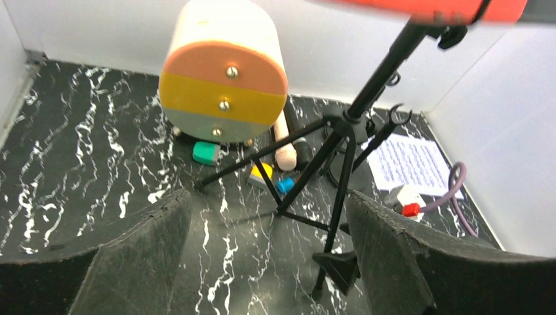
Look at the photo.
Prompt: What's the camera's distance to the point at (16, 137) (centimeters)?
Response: The point at (16, 137) sits about 50.3 cm away.

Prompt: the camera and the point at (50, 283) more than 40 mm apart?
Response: Yep.

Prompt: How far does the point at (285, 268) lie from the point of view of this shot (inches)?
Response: The point at (285, 268) sits about 20.5 in away.

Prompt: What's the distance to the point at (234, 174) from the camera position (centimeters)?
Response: About 60.5 cm.

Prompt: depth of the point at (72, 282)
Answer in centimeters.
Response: Maybe 6.1 cm.

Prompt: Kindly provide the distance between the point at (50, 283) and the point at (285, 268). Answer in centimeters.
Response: My estimate is 50.3 cm.

